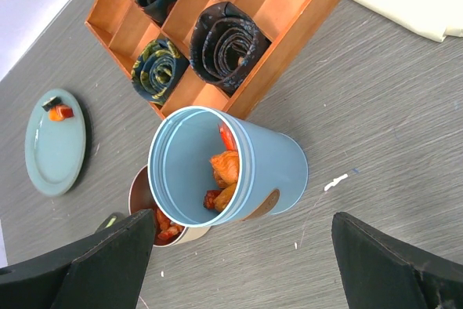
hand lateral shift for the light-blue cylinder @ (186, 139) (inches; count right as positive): -2.3
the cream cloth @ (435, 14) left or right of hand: right
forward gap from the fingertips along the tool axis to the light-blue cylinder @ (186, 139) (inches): 5.8
